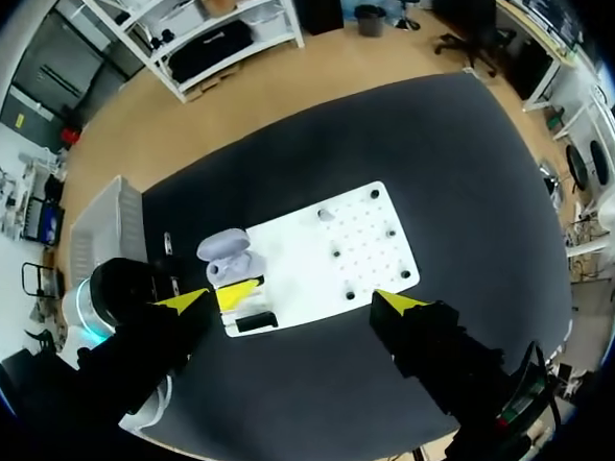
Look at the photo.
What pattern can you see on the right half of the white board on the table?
It has a grid of small dots or holes, with a few dark pegs or knobs among them.
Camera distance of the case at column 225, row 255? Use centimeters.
About 17.7 cm from the camera.
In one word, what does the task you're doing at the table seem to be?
Manipulation
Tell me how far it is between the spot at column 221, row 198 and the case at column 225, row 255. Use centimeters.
It's about 21.6 cm.
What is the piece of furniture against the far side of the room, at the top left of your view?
A white shelving unit
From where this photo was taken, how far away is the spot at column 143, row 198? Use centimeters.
About 41.1 cm.
